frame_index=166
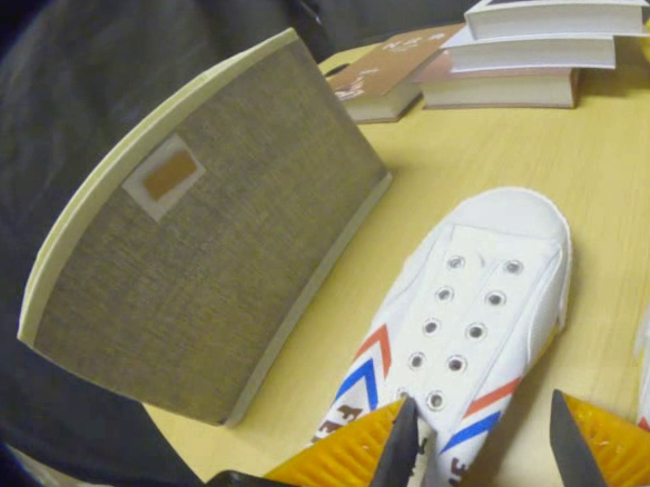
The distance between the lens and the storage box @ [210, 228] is 9 in.
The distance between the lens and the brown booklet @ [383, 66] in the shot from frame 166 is 17 in.
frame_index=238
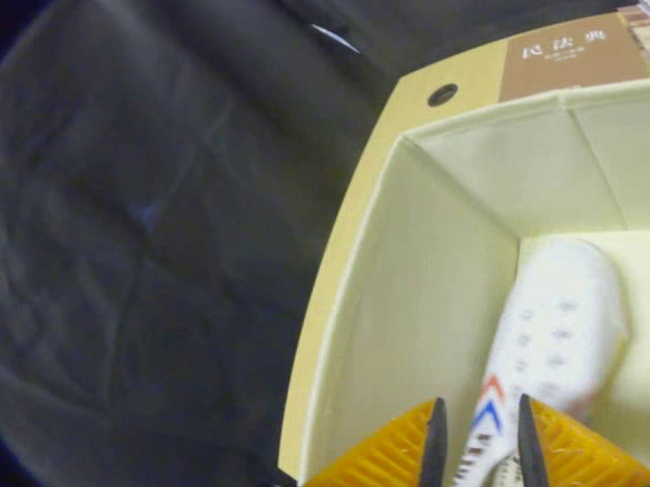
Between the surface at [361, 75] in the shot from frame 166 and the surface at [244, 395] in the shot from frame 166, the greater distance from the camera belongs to the surface at [361, 75] in the shot from frame 166.
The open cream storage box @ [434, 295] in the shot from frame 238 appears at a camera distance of 9 in.
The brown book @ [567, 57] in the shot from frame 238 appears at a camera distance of 12 in.
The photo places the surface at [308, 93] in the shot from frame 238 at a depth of 28 in.
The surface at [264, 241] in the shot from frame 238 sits 27 in from the camera.
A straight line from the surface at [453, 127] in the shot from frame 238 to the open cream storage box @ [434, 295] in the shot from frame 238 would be 5 in long.
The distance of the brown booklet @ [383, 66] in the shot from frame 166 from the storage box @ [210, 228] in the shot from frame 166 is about 14 in.
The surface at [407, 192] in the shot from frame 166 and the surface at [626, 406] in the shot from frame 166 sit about 10 in from each other.
